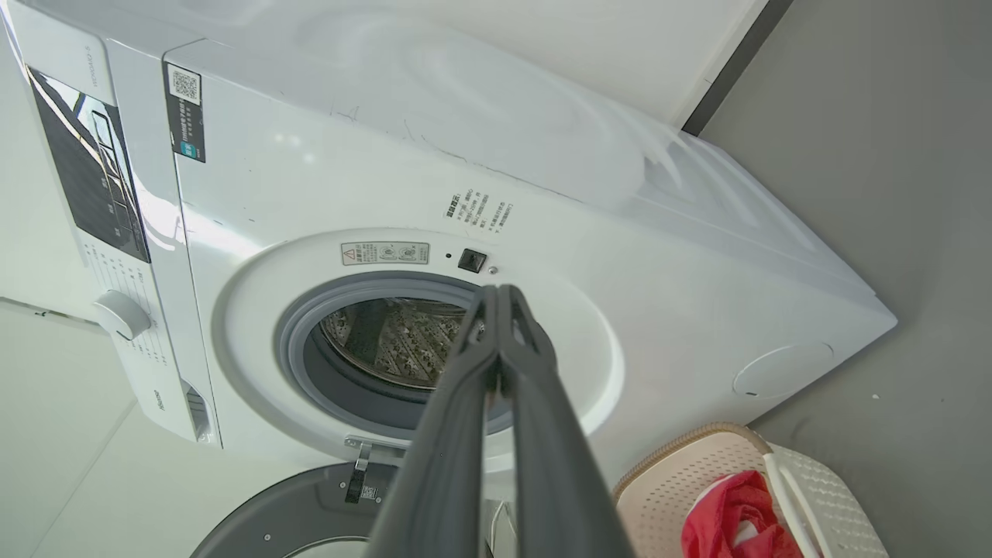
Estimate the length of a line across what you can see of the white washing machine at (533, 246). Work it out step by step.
Real size ≈ 85.1 cm
Opposite edges: (77, 227), (840, 259)
Apparent size = √((840 - 77)² + (259 - 227)²) = 764 px
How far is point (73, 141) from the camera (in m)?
0.283
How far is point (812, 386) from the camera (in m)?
0.477
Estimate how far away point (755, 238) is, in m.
0.411
